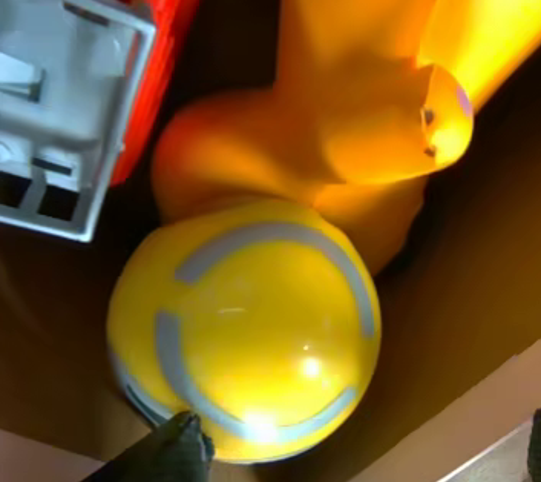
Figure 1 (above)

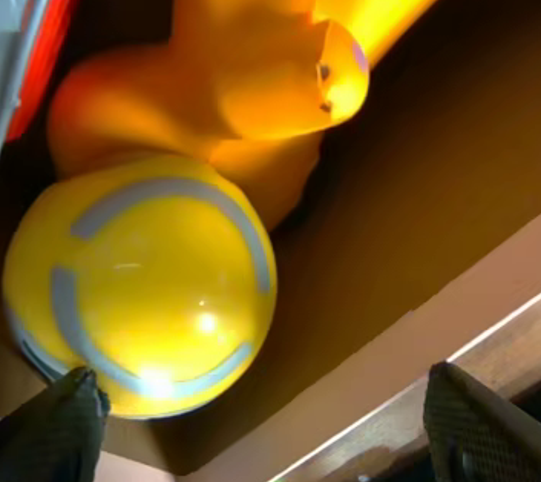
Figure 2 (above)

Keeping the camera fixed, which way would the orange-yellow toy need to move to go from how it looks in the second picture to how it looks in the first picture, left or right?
right
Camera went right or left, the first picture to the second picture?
right
